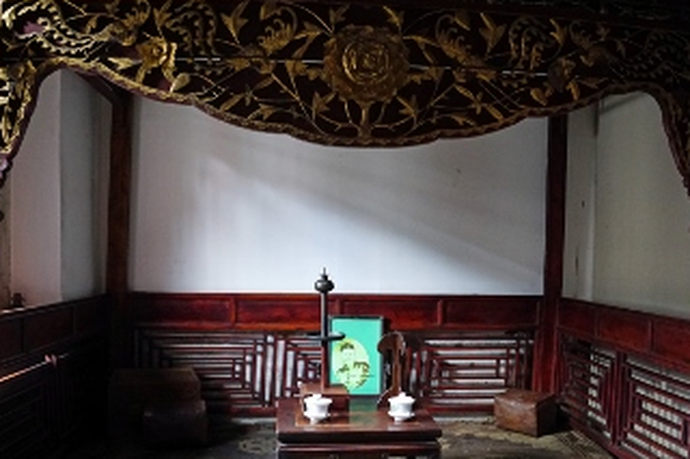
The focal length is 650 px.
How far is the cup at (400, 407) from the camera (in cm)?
248.7
